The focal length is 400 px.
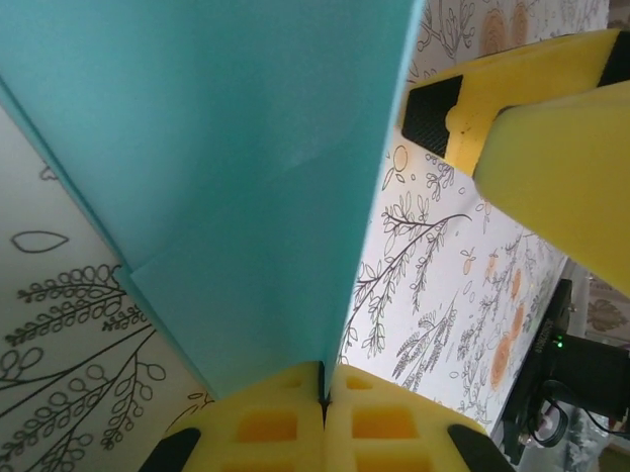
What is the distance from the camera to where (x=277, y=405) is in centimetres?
7.1

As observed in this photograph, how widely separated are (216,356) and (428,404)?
0.04 meters

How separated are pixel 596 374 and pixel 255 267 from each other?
36.9cm

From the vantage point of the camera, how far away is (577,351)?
0.35 meters

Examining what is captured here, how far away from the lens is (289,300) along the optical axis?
0.10 meters

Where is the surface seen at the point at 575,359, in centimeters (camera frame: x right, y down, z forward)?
(23.2, 11.0, 34.5)

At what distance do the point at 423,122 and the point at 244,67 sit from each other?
0.06 m

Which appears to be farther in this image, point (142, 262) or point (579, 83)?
point (579, 83)

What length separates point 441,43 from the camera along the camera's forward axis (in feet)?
0.48

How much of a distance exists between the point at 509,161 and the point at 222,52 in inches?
2.19

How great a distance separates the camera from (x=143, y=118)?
0.07 metres

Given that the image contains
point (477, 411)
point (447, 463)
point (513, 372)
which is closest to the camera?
point (447, 463)

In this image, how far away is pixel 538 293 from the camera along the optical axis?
0.34 m

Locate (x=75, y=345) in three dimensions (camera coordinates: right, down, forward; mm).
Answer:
(-40, 18, 65)

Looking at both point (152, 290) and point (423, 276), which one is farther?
point (423, 276)

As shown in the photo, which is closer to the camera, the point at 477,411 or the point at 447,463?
the point at 447,463

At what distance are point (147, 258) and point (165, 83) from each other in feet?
0.10

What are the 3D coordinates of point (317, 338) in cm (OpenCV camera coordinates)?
(0.1, 2.8, 10.9)

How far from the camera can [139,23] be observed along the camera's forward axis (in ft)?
0.21

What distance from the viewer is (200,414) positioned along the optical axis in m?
0.07

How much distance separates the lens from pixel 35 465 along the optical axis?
63 millimetres

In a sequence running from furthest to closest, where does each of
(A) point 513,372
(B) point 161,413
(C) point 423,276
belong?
(A) point 513,372, (C) point 423,276, (B) point 161,413
